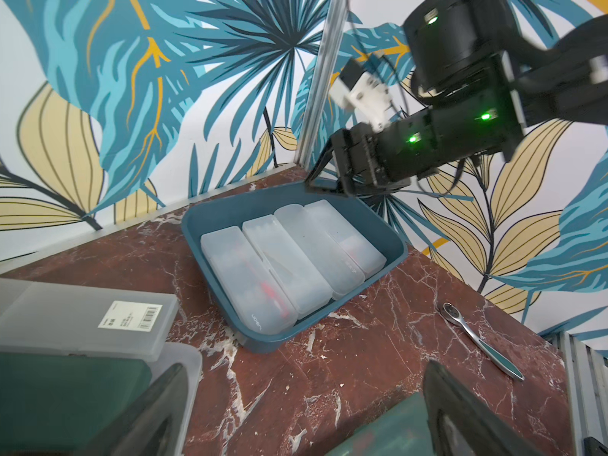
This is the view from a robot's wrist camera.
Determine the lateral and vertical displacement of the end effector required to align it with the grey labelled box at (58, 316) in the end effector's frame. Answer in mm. 277 mm left, 126 mm down.
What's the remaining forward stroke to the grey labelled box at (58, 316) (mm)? Approximately 151 mm.
